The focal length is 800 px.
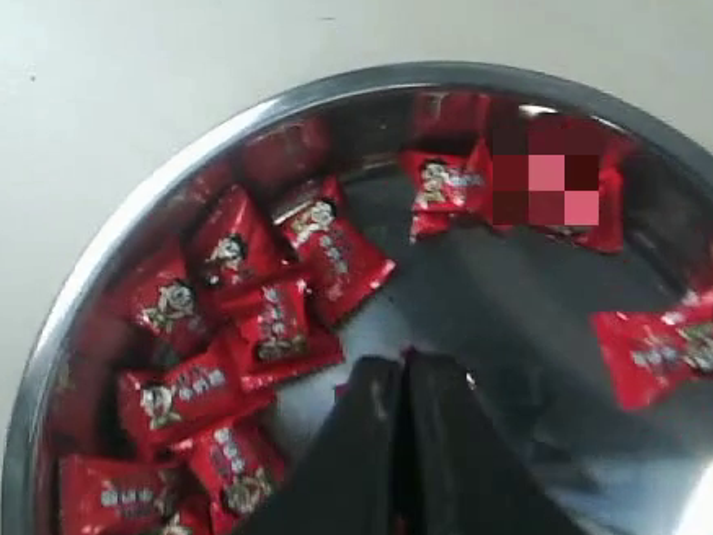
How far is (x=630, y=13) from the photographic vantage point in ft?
0.88

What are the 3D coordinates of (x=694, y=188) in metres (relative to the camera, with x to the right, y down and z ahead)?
(0.093, -0.022, 0.217)

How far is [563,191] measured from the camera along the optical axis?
0.24 meters

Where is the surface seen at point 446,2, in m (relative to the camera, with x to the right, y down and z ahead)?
(0.032, -0.094, 0.279)

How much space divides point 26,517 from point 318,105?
142 mm

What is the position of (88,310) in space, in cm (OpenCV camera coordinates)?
(-7.9, 1.2, 24.8)

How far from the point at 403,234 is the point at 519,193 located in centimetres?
4.2

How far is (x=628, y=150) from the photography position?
22.3 cm

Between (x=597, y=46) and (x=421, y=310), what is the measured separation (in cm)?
11.0

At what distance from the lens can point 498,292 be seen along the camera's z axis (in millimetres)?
258

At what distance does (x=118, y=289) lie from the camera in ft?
0.82

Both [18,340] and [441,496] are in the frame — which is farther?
[18,340]

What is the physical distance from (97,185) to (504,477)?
0.778 ft

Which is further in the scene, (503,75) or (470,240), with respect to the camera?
(470,240)

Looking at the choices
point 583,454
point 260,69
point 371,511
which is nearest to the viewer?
point 371,511

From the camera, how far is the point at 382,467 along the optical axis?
0.09 meters

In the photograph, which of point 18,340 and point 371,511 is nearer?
point 371,511

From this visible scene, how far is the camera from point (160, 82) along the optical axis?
0.29 metres

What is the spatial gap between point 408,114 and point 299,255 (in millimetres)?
56

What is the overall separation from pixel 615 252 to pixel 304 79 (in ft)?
0.40

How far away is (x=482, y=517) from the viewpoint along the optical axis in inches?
3.03

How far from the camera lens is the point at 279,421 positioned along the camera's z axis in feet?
0.87

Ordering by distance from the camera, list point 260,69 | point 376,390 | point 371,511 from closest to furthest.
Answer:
point 371,511 < point 376,390 < point 260,69
